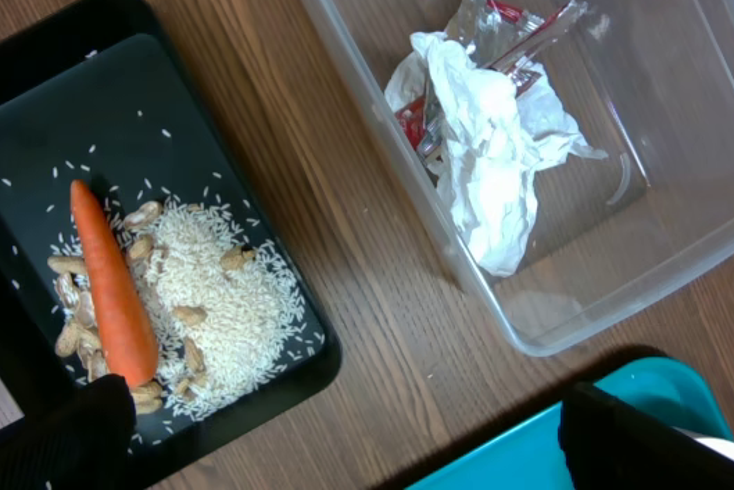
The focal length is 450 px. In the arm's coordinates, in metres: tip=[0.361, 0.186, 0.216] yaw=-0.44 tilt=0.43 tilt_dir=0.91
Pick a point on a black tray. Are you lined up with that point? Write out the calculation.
Black tray: at (9, 115)
Going straight down, the gripper lands at: (316, 276)
Error right in the picture ≈ -0.201 m
Error up in the picture ≈ 0.105 m
Picture right, in the arm's axes = (cos(yaw), sin(yaw)) = (cos(-0.44), sin(-0.44)) = (0.905, -0.426)
Picture up, in the arm's axes = (-sin(yaw), cos(yaw)) = (0.426, 0.905)
Move = error right × picture right + error up × picture up = -0.201 × (0.905, -0.426) + 0.105 × (0.426, 0.905) = (-0.137, 0.181) m
New position = tip + move = (0.361, 0.186) + (-0.137, 0.181) = (0.224, 0.367) m
Length of the move = √((-0.137)² + 0.181²) = 0.227 m
Lined up (within 0.02 m)? 0.227 ≥ 0.02, so no
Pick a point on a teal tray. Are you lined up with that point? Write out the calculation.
Teal tray: at (518, 461)
Going straight down, the gripper lands at: (316, 276)
Error right in the picture ≈ 0.151 m
Error up in the picture ≈ -0.137 m
Picture right, in the arm's axes = (cos(yaw), sin(yaw)) = (cos(-0.44), sin(-0.44)) = (0.905, -0.426)
Picture up, in the arm's axes = (-sin(yaw), cos(yaw)) = (0.426, 0.905)
Move = error right × picture right + error up × picture up = 0.151 × (0.905, -0.426) + (-0.137) × (0.426, 0.905) = (0.078, -0.188) m
New position = tip + move = (0.361, 0.186) + (0.078, -0.188) = (0.439, -0.002) m
Length of the move = √(0.078² + (-0.188)²) = 0.204 m
Lined up (within 0.02 m)? 0.204 ≥ 0.02, so no
